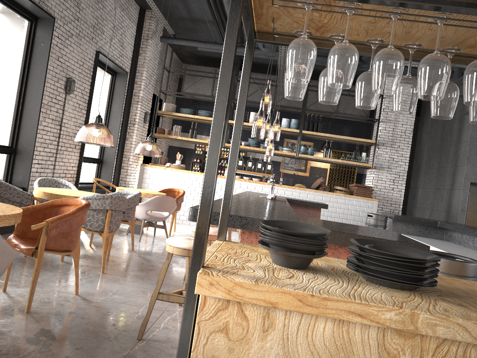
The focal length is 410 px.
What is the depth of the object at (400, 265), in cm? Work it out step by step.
Opposite edges: (355, 256), (438, 270)
True size: about 30.0 cm
Size in pixels = sqrt((438 - 355)^2 + (270 - 256)^2) = 84 px
Depth = focal length * true size / size in pixels = 410 * 30.0 / 84 = 146.4 cm
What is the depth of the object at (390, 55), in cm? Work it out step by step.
Opposite edges: (394, 7), (385, 95)
True size: about 29.2 cm
Size in pixels = sqrt((394 - 385)^2 + (95 - 7)^2) = 88 px
Depth = focal length * true size / size in pixels = 410 * 29.2 / 88 = 136.0 cm
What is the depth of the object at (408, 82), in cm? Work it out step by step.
Opposite edges: (412, 42), (403, 114)
True size: about 28.4 cm
Size in pixels = sqrt((412 - 403)^2 + (114 - 42)^2) = 73 px
Depth = focal length * true size / size in pixels = 410 * 28.4 / 73 = 159.5 cm
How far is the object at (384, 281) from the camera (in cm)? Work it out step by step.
Opposite edges: (347, 267), (437, 285)
True size: about 32.6 cm
Size in pixels = sqrt((437 - 347)^2 + (285 - 267)^2) = 92 px
Depth = focal length * true size / size in pixels = 410 * 32.6 / 92 = 145.3 cm
